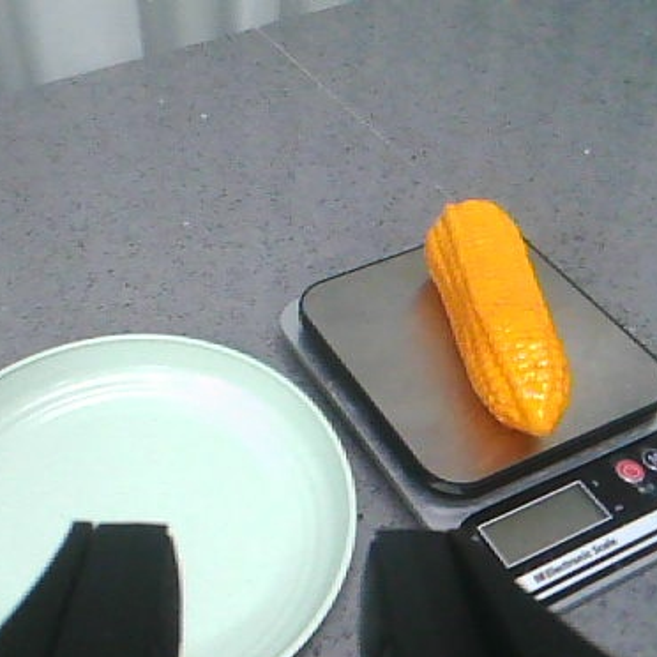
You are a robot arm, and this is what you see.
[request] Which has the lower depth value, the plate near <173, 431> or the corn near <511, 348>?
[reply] The corn.
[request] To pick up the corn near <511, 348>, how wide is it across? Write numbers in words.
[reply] Four centimetres.
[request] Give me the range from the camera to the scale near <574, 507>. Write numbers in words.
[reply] Thirty-seven centimetres.
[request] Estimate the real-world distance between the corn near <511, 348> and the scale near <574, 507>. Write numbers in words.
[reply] Seven centimetres.
